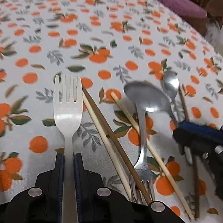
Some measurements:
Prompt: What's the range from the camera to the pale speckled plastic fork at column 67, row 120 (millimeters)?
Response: roughly 150 mm

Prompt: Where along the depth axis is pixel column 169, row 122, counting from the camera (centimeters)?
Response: roughly 23.0 cm

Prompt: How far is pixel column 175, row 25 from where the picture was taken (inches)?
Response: roughly 16.3 in

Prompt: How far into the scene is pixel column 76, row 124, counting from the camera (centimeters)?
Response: roughly 15.0 cm

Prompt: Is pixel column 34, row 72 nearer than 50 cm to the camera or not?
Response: yes

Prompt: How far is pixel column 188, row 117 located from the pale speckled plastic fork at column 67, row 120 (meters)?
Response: roughly 0.182 m

